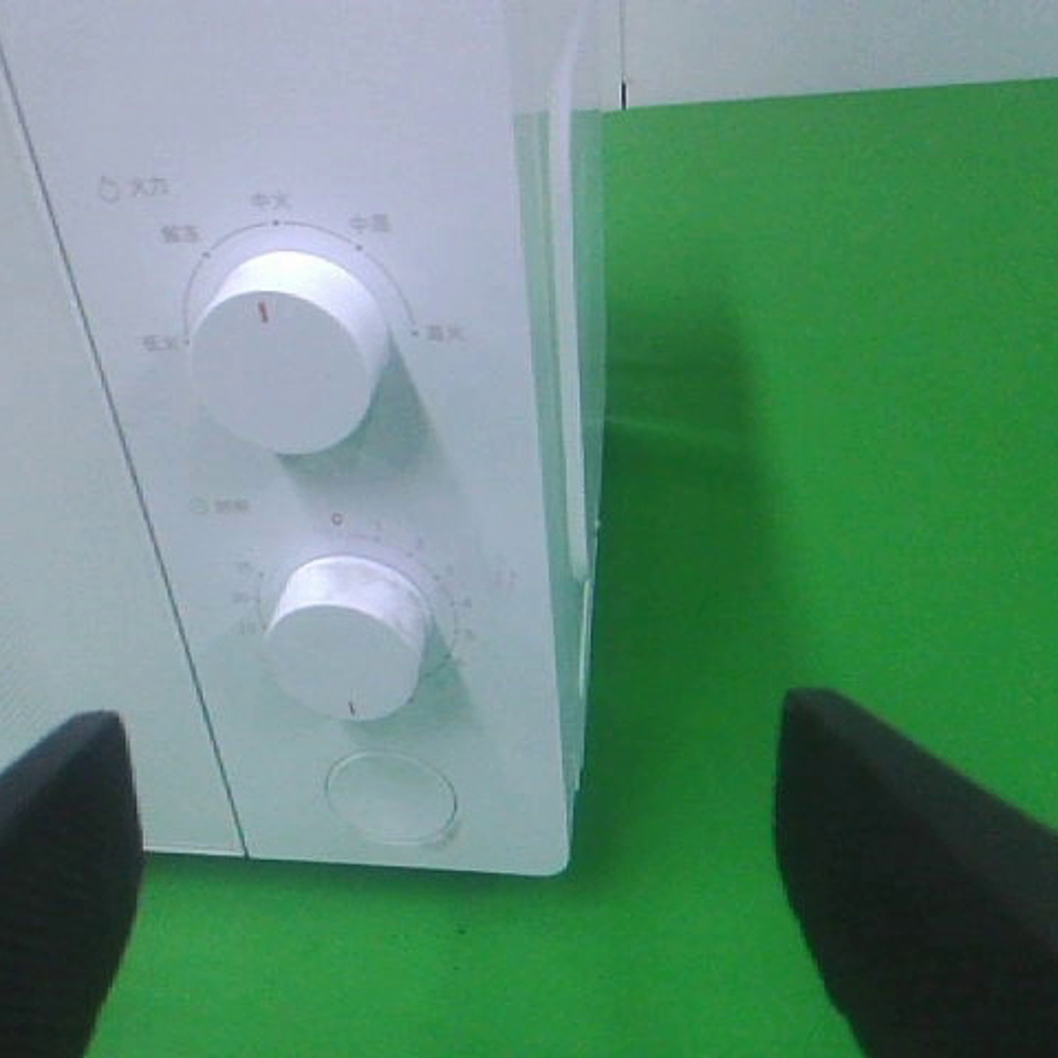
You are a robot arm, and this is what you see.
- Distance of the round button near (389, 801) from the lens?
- About 289 millimetres.
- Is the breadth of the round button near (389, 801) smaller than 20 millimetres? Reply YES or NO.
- NO.
